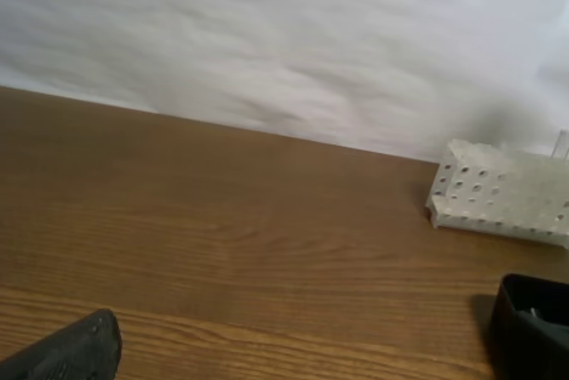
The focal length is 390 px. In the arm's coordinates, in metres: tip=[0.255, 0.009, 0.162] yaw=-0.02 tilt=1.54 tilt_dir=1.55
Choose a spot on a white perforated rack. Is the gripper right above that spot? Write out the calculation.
White perforated rack: at (517, 194)
Where the gripper would land: below the picture
Offset right in the picture ≈ 0.245 m
Offset up in the picture ≈ 0.349 m
Picture right, in the arm's axes = (cos(yaw), sin(yaw)) = (cos(-0.02), sin(-0.02)) = (1.000, -0.020)
Picture up, in the arm's axes = (-sin(yaw), cos(yaw)) = (0.020, 1.000)
Move = offset right * picture right + offset up * picture up = 0.245 * (1.000, -0.020) + 0.349 * (0.020, 1.000) = (0.252, 0.344) m
Goal = tip + move = (0.255, 0.009) + (0.252, 0.344) = (0.507, 0.353) m
Length of the move = sqrt(0.252^2 + 0.344^2) = 0.426 m
Lined up (within 0.02 m)? 0.426 >= 0.02, so no
